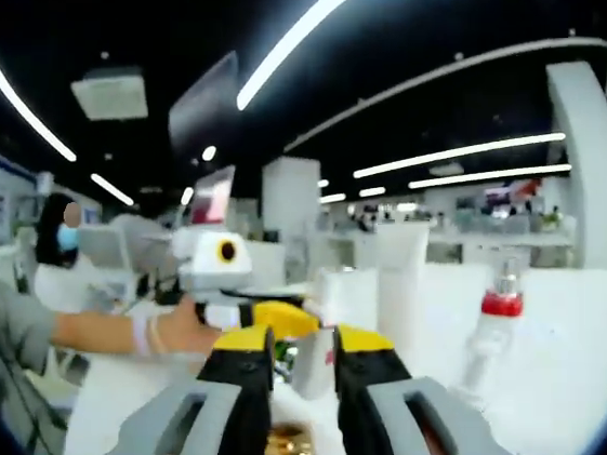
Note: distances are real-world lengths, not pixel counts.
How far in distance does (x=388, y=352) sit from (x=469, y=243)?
2360mm

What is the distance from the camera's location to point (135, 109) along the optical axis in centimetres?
214.5

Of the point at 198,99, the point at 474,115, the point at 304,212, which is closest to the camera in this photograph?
the point at 198,99

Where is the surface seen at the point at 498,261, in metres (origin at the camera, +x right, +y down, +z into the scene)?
(1.815, 0.314, 1.560)

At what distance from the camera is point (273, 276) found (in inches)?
87.71

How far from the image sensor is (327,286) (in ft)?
0.583

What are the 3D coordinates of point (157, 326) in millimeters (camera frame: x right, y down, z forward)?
(-184, 125, 228)

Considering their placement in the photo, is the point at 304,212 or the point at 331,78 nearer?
the point at 331,78

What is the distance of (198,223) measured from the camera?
3.112 feet

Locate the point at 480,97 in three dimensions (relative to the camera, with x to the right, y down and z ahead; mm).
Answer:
(2505, -1841, 2128)

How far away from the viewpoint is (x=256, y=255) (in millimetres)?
2190

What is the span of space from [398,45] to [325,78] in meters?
1.107

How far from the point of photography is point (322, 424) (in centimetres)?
16.4

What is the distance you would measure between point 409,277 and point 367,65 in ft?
9.707

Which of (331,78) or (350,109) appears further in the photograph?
(350,109)

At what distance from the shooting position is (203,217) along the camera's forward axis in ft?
3.007

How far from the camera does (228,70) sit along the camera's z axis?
2.265ft

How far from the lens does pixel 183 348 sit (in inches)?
9.03

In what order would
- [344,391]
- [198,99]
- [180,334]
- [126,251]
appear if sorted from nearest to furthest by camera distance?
1. [344,391]
2. [180,334]
3. [198,99]
4. [126,251]

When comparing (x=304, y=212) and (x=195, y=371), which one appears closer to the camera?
(x=195, y=371)

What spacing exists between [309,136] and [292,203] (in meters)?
1.431

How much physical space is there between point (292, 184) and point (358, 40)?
3.290m

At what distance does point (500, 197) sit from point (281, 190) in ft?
14.970
